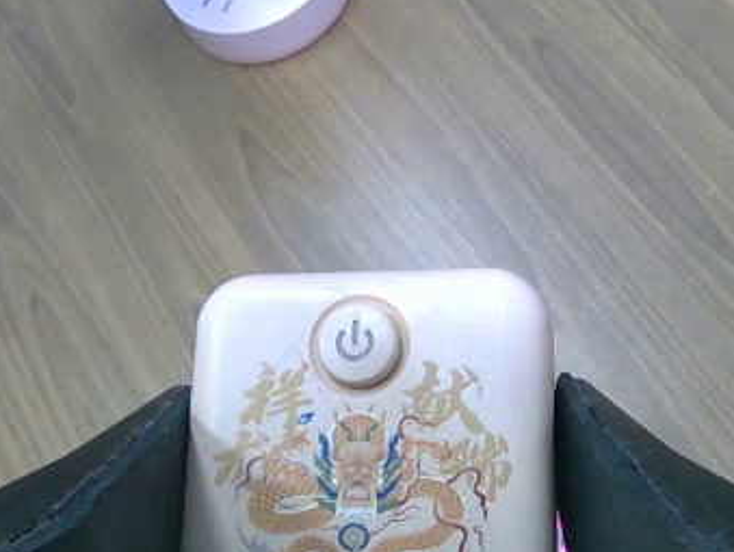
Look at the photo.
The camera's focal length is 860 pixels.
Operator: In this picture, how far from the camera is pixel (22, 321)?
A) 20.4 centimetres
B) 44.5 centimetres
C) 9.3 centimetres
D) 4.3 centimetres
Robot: B)
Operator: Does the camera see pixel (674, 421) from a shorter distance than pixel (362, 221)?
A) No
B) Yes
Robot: B)
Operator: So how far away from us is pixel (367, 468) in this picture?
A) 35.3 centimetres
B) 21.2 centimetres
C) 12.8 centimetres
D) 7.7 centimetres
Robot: C)
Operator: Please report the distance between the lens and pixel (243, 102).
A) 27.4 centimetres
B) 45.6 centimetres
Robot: B)
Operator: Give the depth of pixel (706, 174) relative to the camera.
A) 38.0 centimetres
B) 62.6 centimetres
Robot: A)
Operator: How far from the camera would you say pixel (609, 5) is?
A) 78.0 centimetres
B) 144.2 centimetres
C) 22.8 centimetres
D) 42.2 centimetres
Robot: D)
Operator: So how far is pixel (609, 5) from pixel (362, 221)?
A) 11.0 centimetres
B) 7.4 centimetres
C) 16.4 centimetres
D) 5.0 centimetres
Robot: C)
